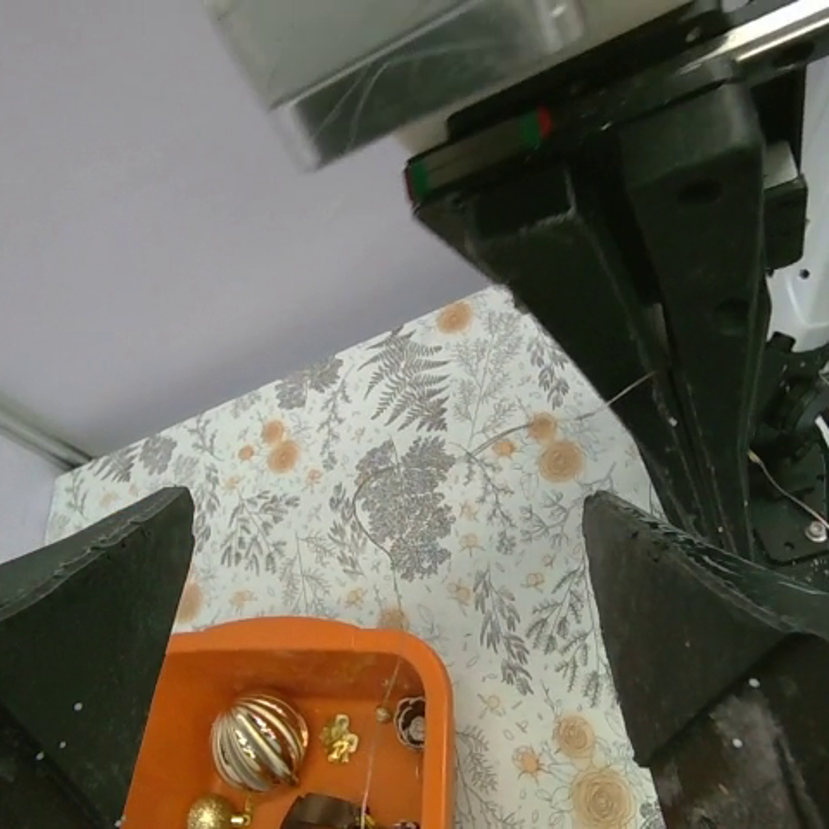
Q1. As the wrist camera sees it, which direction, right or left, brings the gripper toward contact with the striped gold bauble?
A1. left

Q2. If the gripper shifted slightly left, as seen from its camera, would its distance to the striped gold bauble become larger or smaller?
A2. smaller

